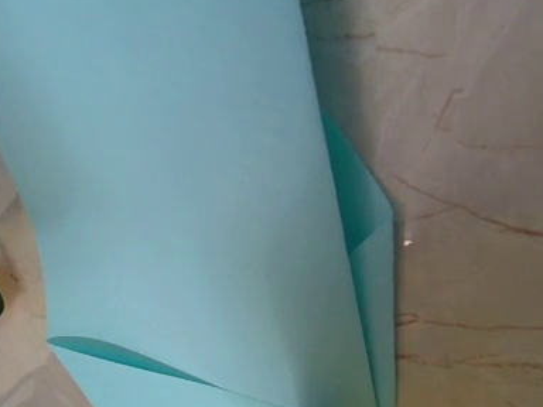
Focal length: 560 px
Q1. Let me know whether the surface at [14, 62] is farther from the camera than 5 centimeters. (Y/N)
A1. Y

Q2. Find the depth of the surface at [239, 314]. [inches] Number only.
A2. 3.7

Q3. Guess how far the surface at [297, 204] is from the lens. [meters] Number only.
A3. 0.076

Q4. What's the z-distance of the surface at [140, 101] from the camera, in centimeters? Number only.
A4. 9.1

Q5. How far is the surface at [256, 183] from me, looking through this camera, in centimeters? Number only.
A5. 8.0

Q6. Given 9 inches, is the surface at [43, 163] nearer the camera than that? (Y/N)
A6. Y

